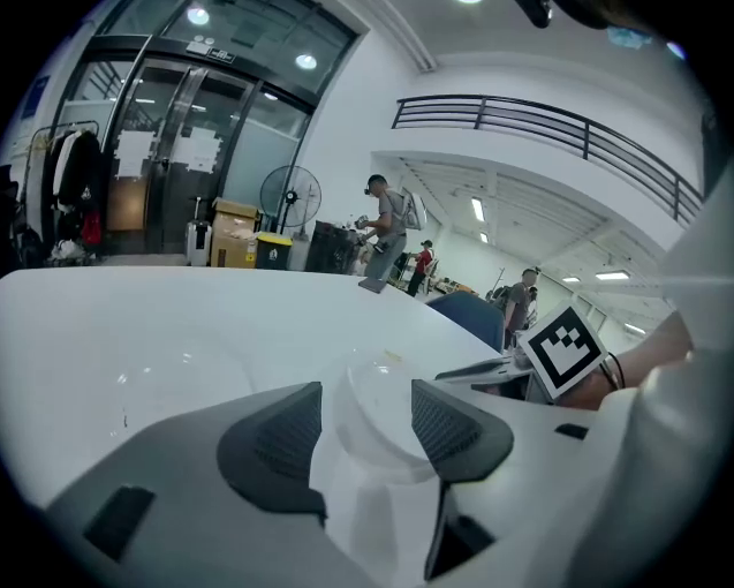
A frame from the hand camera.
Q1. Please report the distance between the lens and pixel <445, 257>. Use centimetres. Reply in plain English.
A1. Pixel <445, 257> is at a depth of 524.9 cm.

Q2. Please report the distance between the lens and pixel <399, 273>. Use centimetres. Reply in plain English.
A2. Pixel <399, 273> is at a depth of 420.2 cm.

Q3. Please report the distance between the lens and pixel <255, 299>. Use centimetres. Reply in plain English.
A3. Pixel <255, 299> is at a depth of 28.3 cm.

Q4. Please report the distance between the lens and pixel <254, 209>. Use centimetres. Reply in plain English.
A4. Pixel <254, 209> is at a depth of 178.5 cm.

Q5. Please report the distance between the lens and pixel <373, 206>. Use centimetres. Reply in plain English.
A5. Pixel <373, 206> is at a depth of 328.5 cm.

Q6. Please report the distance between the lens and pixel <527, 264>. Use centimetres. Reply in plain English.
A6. Pixel <527, 264> is at a depth of 395.0 cm.

